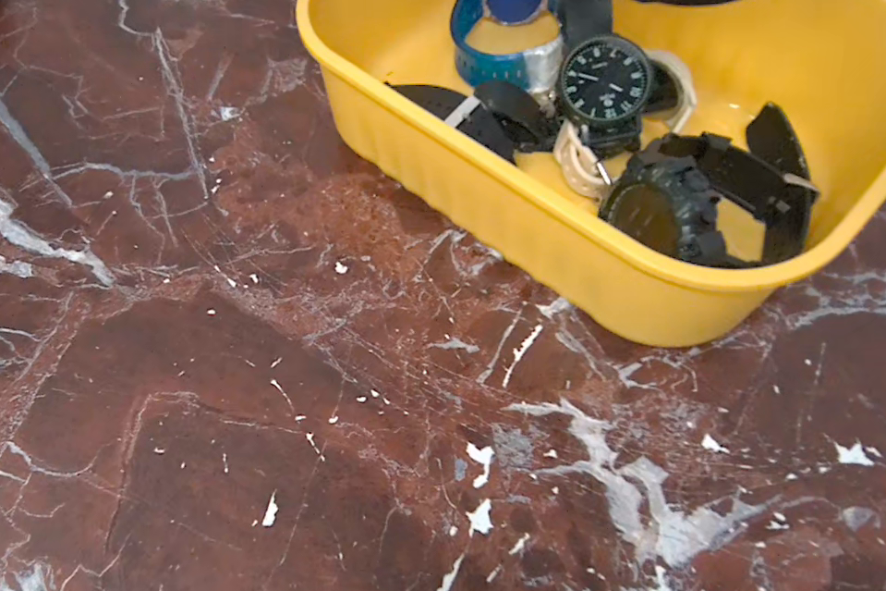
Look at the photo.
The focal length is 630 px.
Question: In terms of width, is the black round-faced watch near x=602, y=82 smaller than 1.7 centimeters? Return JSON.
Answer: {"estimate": false}

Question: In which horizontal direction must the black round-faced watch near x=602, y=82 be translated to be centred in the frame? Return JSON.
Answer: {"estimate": "left"}

